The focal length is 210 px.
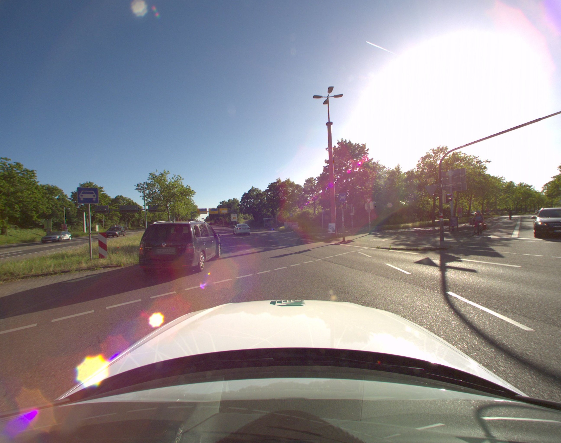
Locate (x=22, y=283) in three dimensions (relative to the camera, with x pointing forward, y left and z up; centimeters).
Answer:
(588, 733, -176)

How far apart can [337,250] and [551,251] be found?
7.97m

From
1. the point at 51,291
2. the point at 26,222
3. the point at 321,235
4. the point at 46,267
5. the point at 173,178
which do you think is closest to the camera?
the point at 51,291

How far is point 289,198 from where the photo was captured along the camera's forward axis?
49297 mm

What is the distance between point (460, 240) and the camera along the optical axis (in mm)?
11987

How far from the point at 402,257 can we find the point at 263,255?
5.70m

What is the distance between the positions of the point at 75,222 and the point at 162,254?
256ft

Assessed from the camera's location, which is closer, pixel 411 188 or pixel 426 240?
pixel 426 240

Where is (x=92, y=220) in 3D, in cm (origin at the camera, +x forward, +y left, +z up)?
(6541, 5974, -16)

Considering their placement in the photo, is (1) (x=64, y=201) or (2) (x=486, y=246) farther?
(1) (x=64, y=201)

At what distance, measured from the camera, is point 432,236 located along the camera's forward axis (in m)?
14.9

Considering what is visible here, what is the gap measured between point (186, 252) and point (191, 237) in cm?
47

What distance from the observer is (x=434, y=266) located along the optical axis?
21.0 feet

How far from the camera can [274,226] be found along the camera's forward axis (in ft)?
170

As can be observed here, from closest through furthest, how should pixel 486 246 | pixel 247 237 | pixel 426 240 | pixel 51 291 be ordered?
pixel 51 291
pixel 486 246
pixel 426 240
pixel 247 237

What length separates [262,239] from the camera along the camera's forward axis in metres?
18.2

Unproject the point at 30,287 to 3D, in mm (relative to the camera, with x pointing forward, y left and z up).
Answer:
(5508, 6670, -1741)

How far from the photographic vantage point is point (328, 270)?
20.7 feet

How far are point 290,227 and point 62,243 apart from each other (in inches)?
1128

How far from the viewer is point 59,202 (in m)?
44.0

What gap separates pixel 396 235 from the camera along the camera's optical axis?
54.2ft

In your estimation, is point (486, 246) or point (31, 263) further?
point (486, 246)

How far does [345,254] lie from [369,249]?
226 cm
